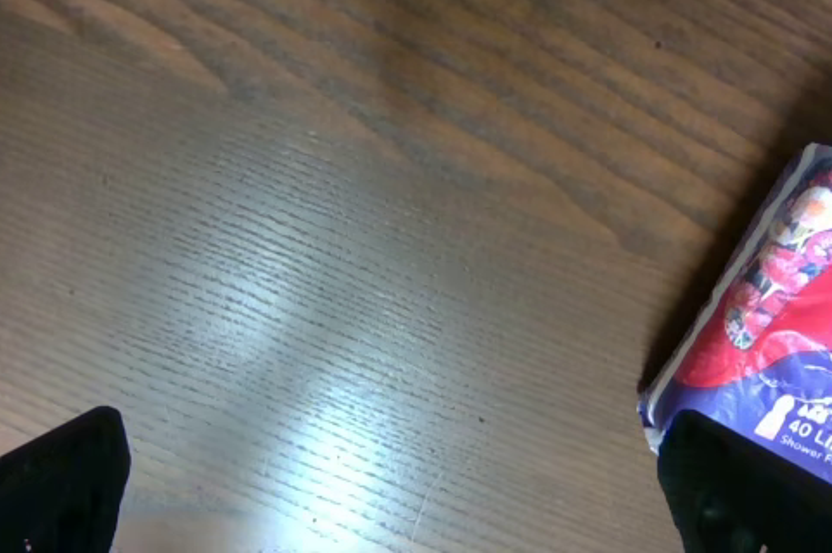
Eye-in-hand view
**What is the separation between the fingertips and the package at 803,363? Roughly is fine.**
0.15m

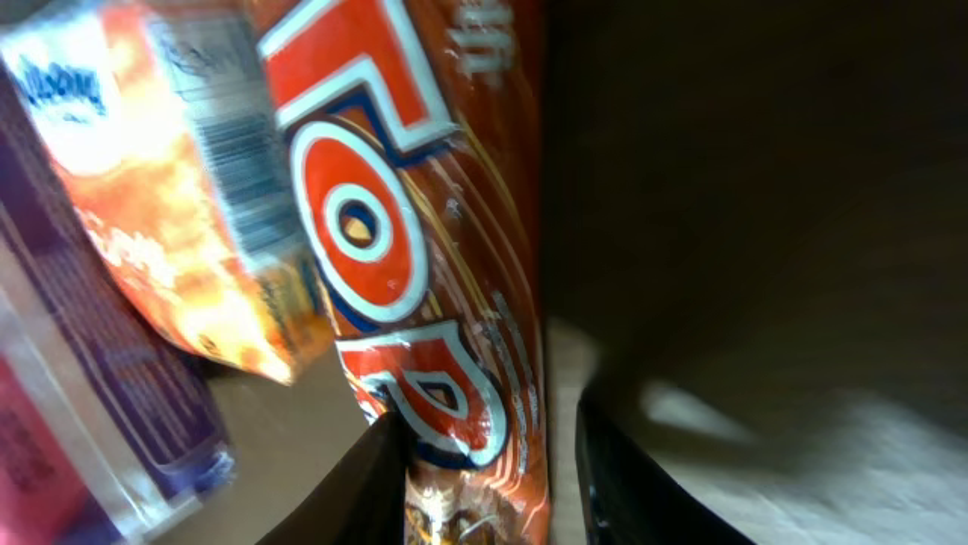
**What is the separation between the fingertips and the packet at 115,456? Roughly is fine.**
0.08m

